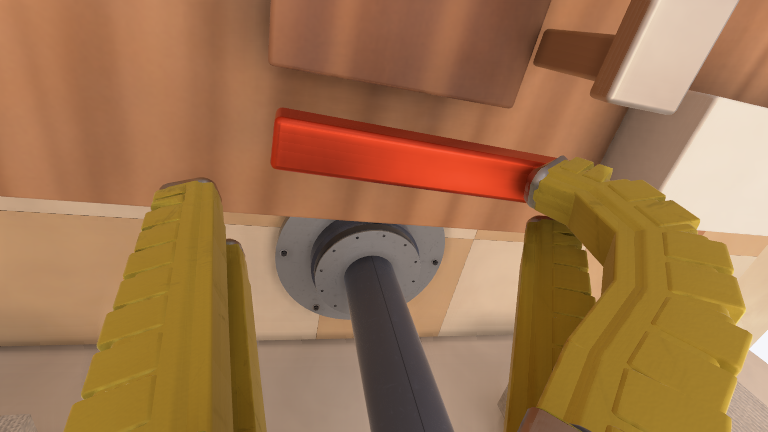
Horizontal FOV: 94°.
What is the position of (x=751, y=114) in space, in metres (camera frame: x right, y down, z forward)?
(0.204, -0.056, 0.200)

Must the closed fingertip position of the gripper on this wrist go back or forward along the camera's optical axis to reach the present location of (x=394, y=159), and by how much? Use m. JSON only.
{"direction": "back", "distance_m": 0.036}

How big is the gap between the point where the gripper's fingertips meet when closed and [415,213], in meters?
0.102

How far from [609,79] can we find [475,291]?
4.368 feet

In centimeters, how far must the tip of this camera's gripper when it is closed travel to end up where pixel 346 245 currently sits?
85.0

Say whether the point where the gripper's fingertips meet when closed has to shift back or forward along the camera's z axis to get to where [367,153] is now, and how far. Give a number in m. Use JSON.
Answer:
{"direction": "back", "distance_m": 0.038}

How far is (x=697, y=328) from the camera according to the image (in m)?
0.065

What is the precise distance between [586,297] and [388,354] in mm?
677

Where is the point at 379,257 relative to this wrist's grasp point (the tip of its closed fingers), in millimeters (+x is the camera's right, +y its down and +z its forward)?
(-10, 121, 876)

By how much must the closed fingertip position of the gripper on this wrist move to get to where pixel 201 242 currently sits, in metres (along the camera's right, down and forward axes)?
(-0.050, 0.010, -0.044)

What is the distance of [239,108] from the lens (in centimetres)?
19.0

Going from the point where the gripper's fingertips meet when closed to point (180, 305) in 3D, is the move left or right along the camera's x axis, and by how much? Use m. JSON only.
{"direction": "left", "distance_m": 0.044}

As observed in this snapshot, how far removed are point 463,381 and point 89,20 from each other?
1381 millimetres

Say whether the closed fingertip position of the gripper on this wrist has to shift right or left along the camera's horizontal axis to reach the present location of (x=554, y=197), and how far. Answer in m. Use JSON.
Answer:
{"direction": "right", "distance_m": 0.056}

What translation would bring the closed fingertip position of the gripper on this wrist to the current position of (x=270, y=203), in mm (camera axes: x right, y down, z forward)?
(-67, -5, 73)

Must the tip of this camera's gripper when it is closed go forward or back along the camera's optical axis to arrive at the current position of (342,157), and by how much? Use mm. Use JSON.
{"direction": "back", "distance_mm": 39}

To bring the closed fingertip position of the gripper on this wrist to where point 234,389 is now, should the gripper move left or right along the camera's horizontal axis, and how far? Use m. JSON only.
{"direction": "left", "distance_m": 0.038}

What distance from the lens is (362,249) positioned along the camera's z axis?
1.005 meters

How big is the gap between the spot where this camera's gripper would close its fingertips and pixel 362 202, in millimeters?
87

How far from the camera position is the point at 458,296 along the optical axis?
4.483 feet
